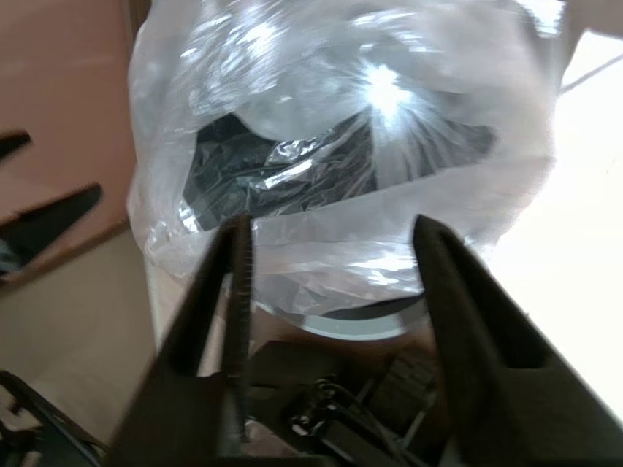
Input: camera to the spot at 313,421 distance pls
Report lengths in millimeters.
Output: 525 millimeters
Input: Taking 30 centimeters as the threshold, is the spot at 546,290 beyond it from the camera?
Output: yes
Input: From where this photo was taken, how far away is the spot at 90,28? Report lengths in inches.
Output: 23.8 inches
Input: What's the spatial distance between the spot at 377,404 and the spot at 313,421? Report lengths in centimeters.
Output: 9.5 centimeters
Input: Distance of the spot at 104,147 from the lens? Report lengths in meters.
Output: 0.701 meters
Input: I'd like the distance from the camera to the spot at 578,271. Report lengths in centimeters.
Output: 48.7 centimeters
